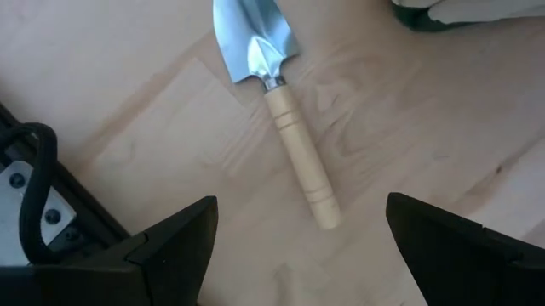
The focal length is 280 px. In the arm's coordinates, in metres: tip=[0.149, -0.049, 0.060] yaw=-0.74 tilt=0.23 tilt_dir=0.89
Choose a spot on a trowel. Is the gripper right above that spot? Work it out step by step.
Trowel: at (254, 35)
Where the gripper would land: (292, 172)
Offset right in the image ≈ -0.024 m
Offset up in the image ≈ 0.087 m
Image right, in the arm's axes = (cos(yaw), sin(yaw)) = (cos(-0.74), sin(-0.74)) = (0.738, -0.674)
Image up, in the arm's axes = (-sin(yaw), cos(yaw)) = (0.674, 0.738)
Move = offset right × image right + offset up × image up = -0.024 × (0.738, -0.674) + 0.087 × (0.674, 0.738) = (0.041, 0.080) m
Goal = tip + move = (0.149, -0.049) + (0.041, 0.080) = (0.190, 0.031) m
Length of the move = √(0.041² + 0.080²) = 0.090 m
Lined up (within 0.02 m)? 0.090 ≥ 0.02, so no
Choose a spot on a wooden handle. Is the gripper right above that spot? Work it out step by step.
Wooden handle: at (290, 124)
Where the gripper would land: (292, 172)
Offset right in the image ≈ -0.001 m
Offset up in the image ≈ 0.031 m
Image right, in the arm's axes = (cos(yaw), sin(yaw)) = (cos(-0.74), sin(-0.74)) = (0.738, -0.674)
Image up, in the arm's axes = (-sin(yaw), cos(yaw)) = (0.674, 0.738)
Move = offset right × image right + offset up × image up = -0.001 × (0.738, -0.674) + 0.031 × (0.674, 0.738) = (0.020, 0.024) m
Goal = tip + move = (0.149, -0.049) + (0.020, 0.024) = (0.169, -0.025) m
Length of the move = √(0.020² + 0.024²) = 0.031 m
Lined up (within 0.02 m)? 0.031 ≥ 0.02, so no
